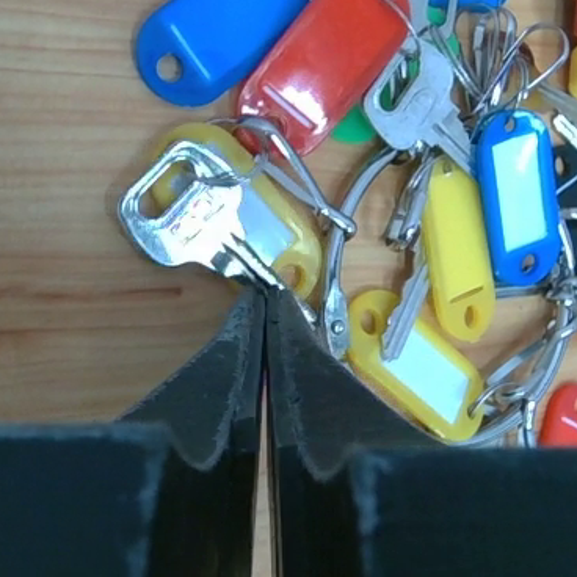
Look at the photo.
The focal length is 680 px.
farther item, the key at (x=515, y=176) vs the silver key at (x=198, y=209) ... key
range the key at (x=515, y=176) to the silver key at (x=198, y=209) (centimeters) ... 8.5
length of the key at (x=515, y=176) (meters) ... 0.047
